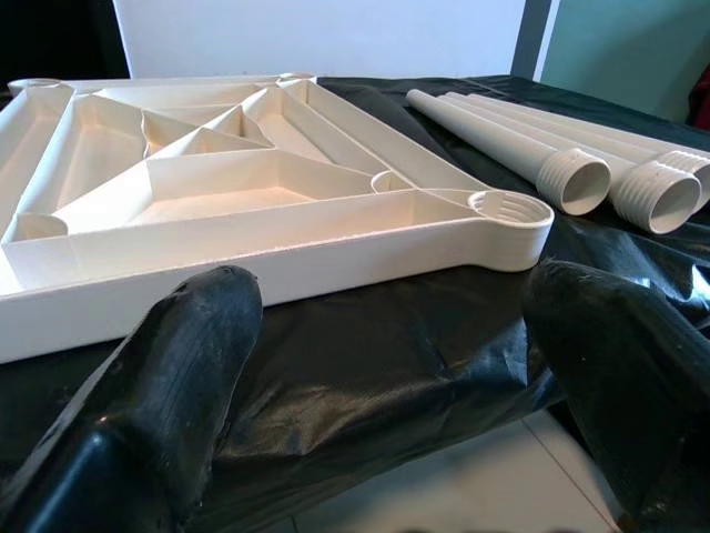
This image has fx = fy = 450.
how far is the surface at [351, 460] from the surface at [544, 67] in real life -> ~0.984 m
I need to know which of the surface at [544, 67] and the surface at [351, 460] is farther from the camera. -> The surface at [544, 67]
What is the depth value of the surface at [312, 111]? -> ~0.451 m
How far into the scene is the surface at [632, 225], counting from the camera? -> ~0.339 m
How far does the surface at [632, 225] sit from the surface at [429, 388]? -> ~0.238 m
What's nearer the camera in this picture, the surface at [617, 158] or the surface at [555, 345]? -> The surface at [555, 345]
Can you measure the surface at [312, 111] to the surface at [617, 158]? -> ~0.281 m
